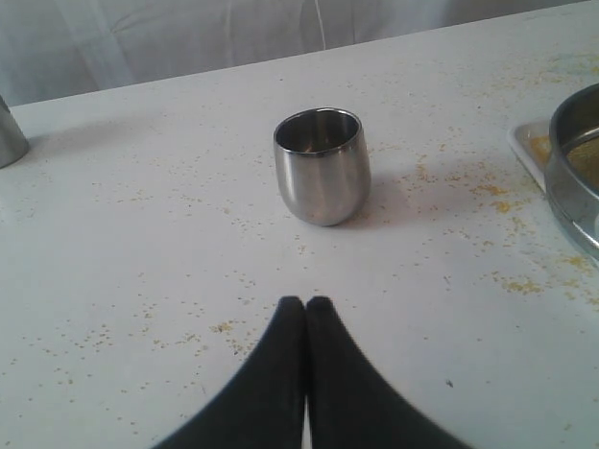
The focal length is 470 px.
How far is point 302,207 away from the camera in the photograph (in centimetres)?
35.8

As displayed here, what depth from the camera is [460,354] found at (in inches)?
10.72

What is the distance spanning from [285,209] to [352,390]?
328mm

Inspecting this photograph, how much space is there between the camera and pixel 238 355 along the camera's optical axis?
293 mm

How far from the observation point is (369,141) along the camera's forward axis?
1.522 ft

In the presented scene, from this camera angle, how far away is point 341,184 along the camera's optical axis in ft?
1.114

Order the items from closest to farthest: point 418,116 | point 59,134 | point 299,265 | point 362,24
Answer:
point 299,265 → point 418,116 → point 59,134 → point 362,24

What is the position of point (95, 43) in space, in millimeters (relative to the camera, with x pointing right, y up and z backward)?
(-319, 283, -735)

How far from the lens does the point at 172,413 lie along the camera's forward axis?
27.0 cm

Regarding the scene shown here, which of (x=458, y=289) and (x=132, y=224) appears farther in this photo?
(x=132, y=224)

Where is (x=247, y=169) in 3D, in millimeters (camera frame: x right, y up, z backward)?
(-51, 54, -460)

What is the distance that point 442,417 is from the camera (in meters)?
0.246

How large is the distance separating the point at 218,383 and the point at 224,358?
0.017 meters

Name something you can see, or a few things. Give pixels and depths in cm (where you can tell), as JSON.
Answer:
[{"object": "sieve", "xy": [578, 169]}, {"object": "small steel cup", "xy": [319, 166], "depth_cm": 32.8}]

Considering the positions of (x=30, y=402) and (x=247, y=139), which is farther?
(x=247, y=139)

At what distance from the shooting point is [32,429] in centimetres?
27.5

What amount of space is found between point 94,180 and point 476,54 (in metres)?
0.468

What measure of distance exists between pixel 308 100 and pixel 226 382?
0.367 meters
